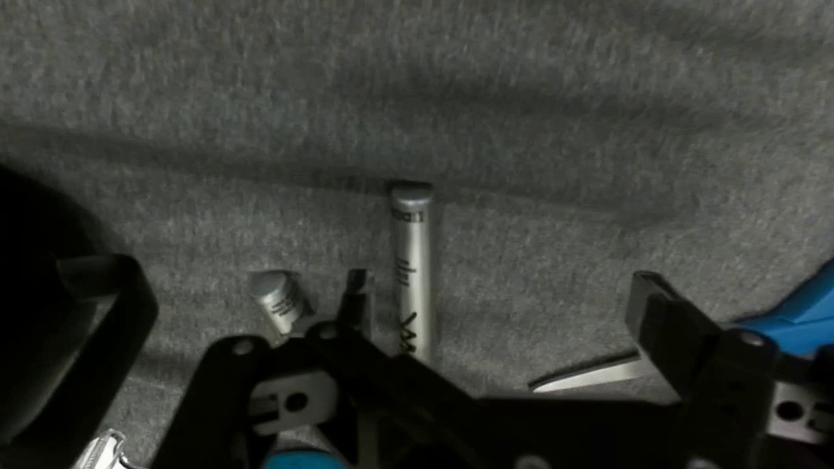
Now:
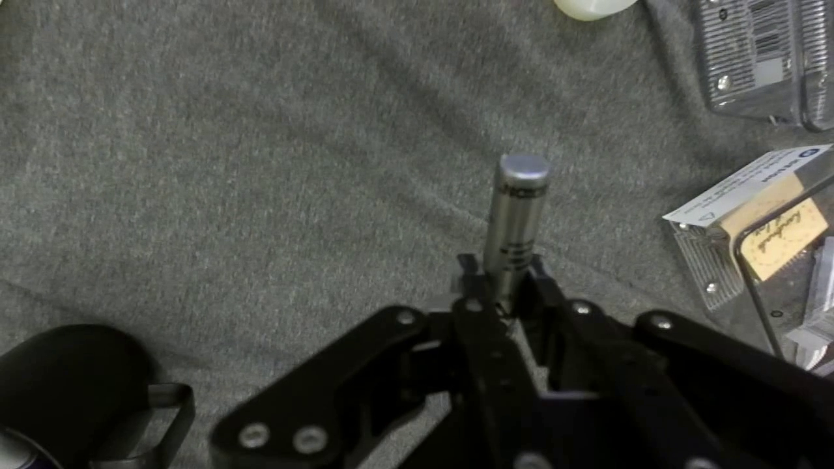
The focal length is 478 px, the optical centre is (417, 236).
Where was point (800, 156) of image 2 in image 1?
out of view
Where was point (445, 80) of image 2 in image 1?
out of view
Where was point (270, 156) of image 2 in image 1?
out of view
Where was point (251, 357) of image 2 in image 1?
[257, 200]
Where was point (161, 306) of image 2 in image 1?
[58, 105]
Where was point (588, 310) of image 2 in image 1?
on the gripper
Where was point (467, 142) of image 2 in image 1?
out of view
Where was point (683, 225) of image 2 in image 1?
out of view
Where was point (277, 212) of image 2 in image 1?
out of view
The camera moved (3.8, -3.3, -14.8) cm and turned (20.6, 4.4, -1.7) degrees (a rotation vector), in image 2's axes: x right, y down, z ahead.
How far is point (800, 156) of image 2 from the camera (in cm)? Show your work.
Same point in image 1: out of view, so can't triangulate
Depth ≈ 28.4 cm
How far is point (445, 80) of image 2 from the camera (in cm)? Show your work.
Same point in image 1: out of view, so can't triangulate
Depth ≈ 27.3 cm
